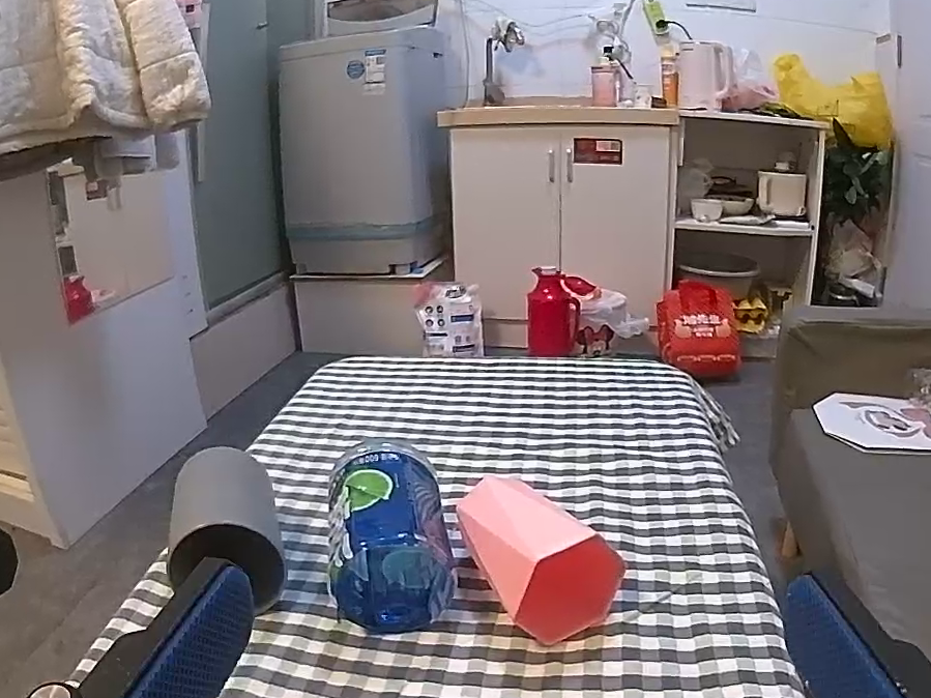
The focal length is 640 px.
Operator: Can you tell whether the bottle near 393,553 is broader than 3 cm?
Robot: Yes.
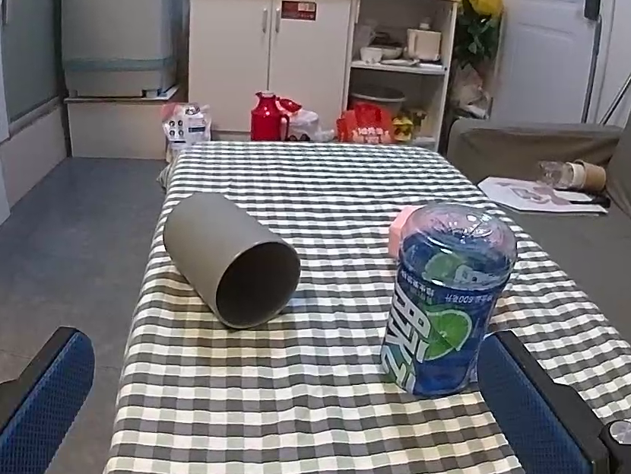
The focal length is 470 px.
Operator: Can you tell whether the grey cup is broader than 3.6 cm?
Robot: Yes.
